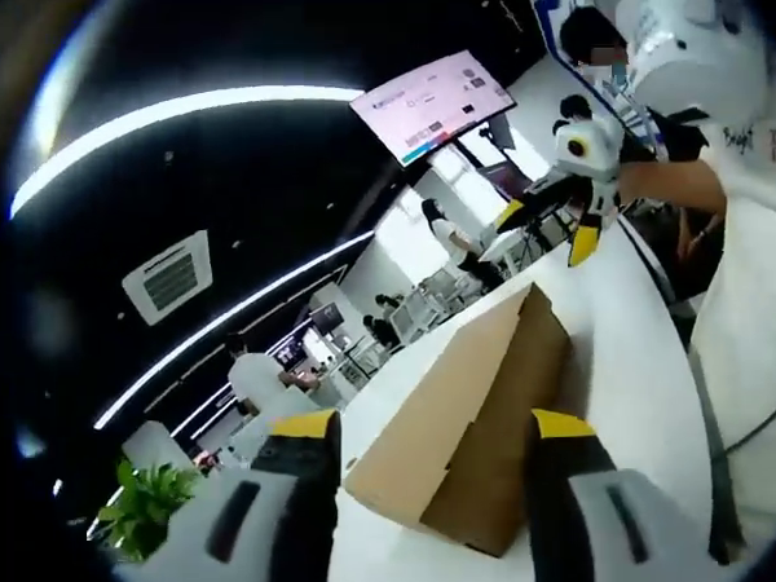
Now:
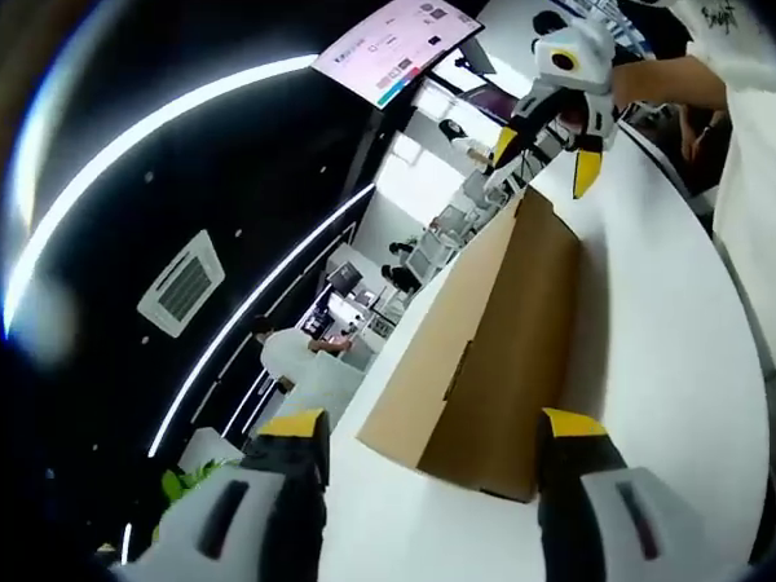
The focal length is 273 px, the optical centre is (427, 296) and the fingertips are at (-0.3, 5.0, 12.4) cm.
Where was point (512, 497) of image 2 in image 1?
[492, 551]
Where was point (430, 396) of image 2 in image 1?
[428, 461]
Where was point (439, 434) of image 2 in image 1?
[436, 499]
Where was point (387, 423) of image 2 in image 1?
[377, 477]
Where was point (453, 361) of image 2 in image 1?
[454, 436]
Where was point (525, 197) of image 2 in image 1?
[529, 295]
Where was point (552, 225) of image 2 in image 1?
[549, 324]
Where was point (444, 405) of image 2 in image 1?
[445, 474]
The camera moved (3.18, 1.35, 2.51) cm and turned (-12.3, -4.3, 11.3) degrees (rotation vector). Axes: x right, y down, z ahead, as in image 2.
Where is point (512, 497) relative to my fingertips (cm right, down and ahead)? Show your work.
Match in image 1: (492, 551)
Lens distortion: too large to triangulate
Depth by eye ≈ 13.3 cm
Right of the camera ≈ 5.4 cm
Down from the camera ≈ 12.8 cm
From the fingertips = (right, down, depth) - fingertips = (5.4, 12.8, 13.3) - (-0.3, 5.0, 12.4) = (5.7, 7.8, 0.9) cm
Would the fingertips close on that exact spot? no
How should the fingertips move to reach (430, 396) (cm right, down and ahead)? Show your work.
Match in image 1: (428, 461)
Lens distortion: too large to triangulate
Depth by eye ≈ 16.4 cm
Right of the camera ≈ 0.2 cm
Down from the camera ≈ 6.3 cm
From the fingertips = (right, down, depth) - fingertips = (0.2, 6.3, 16.4) - (-0.3, 5.0, 12.4) = (0.5, 1.3, 4.0) cm
Would the fingertips close on that exact spot? no
